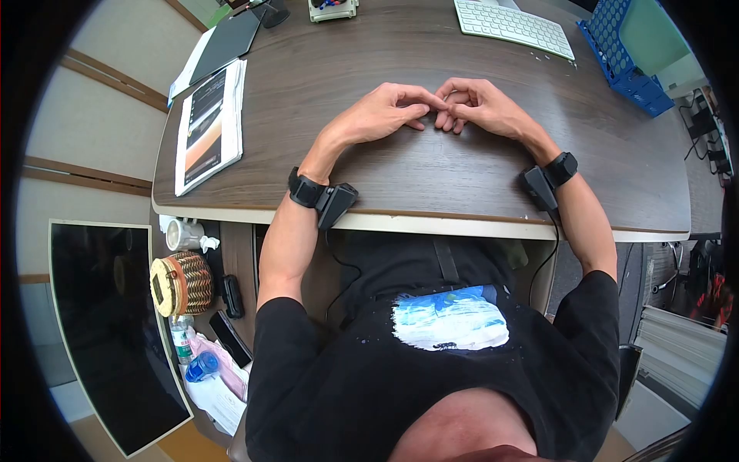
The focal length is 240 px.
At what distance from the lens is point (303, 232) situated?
1.040 feet

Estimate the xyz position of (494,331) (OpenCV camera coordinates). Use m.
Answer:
(0.148, 0.122, 0.257)

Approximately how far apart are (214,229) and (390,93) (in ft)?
1.80

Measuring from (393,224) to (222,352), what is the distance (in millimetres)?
616

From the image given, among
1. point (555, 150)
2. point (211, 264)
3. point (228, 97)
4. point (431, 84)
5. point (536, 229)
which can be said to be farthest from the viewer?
point (211, 264)

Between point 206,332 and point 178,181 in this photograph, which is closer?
point 178,181

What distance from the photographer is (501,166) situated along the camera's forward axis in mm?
316

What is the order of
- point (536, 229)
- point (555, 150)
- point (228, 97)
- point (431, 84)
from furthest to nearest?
point (228, 97), point (431, 84), point (536, 229), point (555, 150)

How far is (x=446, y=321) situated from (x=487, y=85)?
0.32 metres

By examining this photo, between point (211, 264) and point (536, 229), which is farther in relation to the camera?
point (211, 264)

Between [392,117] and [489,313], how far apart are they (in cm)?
28.6

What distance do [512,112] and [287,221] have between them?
13.29 inches

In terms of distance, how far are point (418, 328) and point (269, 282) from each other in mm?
227

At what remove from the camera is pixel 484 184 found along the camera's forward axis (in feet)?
1.05

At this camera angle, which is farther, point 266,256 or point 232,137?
point 232,137

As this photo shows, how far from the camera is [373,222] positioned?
0.35 m

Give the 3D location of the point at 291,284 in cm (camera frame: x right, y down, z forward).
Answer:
(-13.2, 7.5, 33.7)

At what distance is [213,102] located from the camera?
398mm

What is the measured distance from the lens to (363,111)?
10.31 inches

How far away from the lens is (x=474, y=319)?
0.28 meters

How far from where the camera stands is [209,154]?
1.268ft

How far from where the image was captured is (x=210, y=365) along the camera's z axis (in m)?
0.48

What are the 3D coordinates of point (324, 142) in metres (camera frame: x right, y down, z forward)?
(-0.065, -0.113, 0.269)
